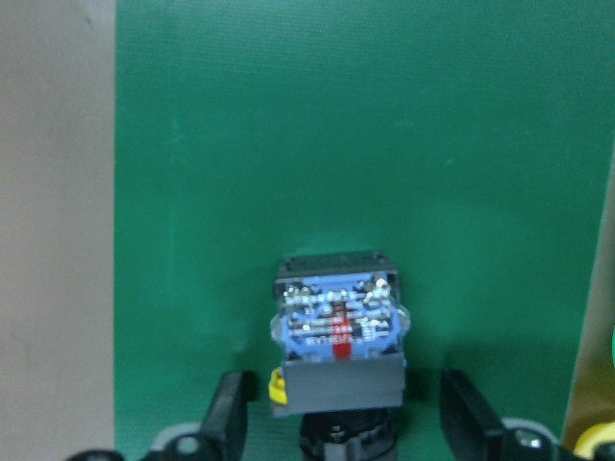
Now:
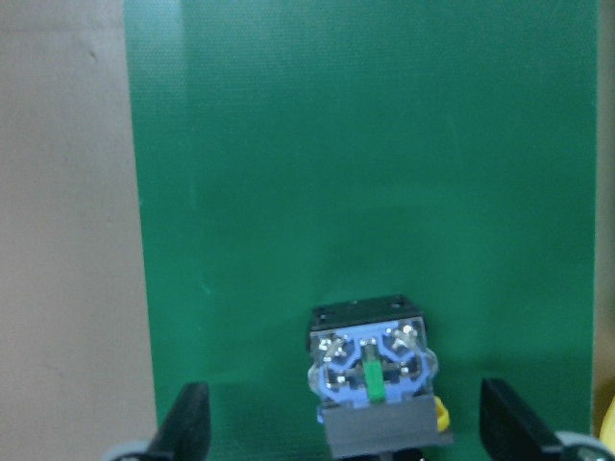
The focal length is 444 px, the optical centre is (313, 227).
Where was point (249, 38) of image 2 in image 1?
[250, 35]
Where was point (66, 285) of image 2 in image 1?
[41, 260]
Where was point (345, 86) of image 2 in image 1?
[348, 100]
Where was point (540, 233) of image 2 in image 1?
[533, 279]
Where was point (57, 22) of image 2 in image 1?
out of view
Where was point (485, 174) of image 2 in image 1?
[485, 211]
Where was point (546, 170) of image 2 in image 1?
[549, 215]
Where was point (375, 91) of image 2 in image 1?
[379, 109]
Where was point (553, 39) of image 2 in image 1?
[578, 77]
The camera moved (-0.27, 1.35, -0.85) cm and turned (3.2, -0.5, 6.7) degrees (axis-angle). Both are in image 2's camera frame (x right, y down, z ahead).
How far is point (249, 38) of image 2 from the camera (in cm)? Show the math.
Match in image 1: (250, 35)
Lens distortion: small
With the camera's turn undone = (250, 35) rotated by (-3.2, 0.5, -6.7) degrees = (235, 72)
Disparity in y = 72 - 38 = 34 px
Pixels from centre = 72 - 227 = -155 px
Depth = (focal length · move down - pixels from centre · move ahead) / disparity = (444 · 1.35 - (-155) · (-0.85)) / 34 = (599.4 - 131.75) / 34 = 467.65 / 34 = 13.8 cm
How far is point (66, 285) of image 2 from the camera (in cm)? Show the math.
Match in image 1: (41, 260)
Lens distortion: small
With the camera's turn undone = (41, 260) rotated by (-3.2, 0.5, -6.7) degrees = (51, 316)
Disparity in y = 316 - 285 = 31 px
Pixels from centre = 316 - 227 = 89 px
Depth = (focal length · move down - pixels from centre · move ahead) / disparity = (444 · 1.35 - 89 · (-0.85)) / 31 = (599.4 - (-75.65)) / 31 = 675.05 / 31 = 21.8 cm
